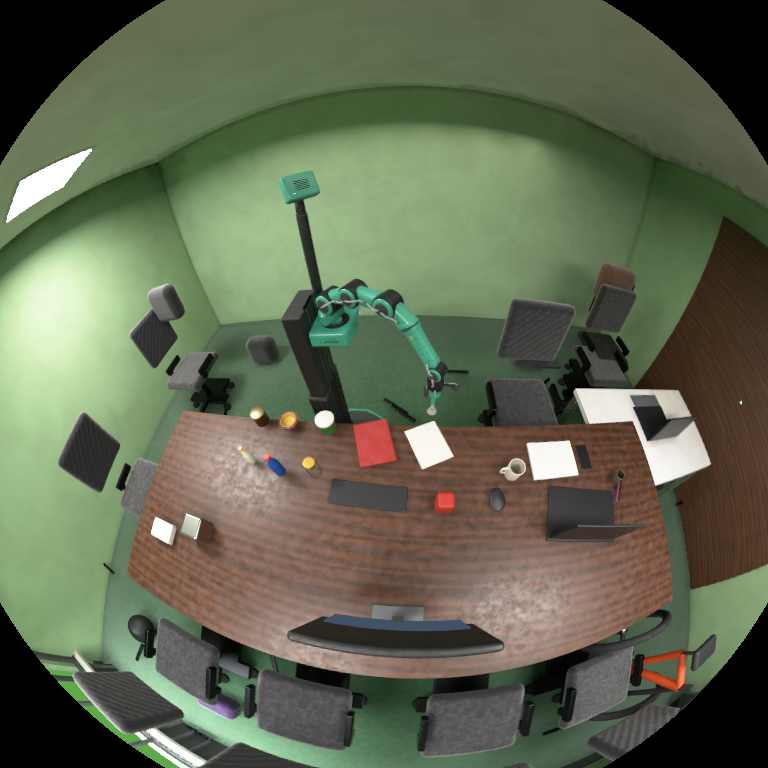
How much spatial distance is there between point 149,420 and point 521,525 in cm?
369.6

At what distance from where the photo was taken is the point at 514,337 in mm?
1546

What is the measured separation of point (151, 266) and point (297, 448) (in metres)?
2.995

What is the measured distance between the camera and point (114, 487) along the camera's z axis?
1.635 metres

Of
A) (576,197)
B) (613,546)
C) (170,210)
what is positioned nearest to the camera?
(613,546)

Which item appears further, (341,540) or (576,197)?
(576,197)

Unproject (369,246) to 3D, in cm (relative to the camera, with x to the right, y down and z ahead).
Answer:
(-16.3, -154.7, 272.3)

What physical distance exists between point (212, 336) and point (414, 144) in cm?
374.8

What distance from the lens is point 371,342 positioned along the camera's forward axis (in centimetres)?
309.9

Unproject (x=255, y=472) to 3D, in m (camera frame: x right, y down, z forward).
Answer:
(-0.709, 0.488, 1.297)

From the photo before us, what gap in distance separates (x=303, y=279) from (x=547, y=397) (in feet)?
9.785

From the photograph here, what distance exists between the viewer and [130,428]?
1990mm

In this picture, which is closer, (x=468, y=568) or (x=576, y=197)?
(x=468, y=568)

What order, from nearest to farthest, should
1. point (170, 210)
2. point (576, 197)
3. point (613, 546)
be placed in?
point (613, 546), point (576, 197), point (170, 210)

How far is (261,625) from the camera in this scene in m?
0.764

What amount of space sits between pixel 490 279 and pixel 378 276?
1364mm

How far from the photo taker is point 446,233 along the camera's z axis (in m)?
2.522

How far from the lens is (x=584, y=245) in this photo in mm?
2270

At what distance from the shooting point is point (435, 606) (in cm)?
83.8

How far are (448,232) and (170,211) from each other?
11.616 feet

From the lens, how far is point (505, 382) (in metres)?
1.874

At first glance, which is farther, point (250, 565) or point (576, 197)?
point (576, 197)

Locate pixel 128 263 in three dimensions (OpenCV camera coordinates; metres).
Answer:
(-2.825, -1.332, 1.748)
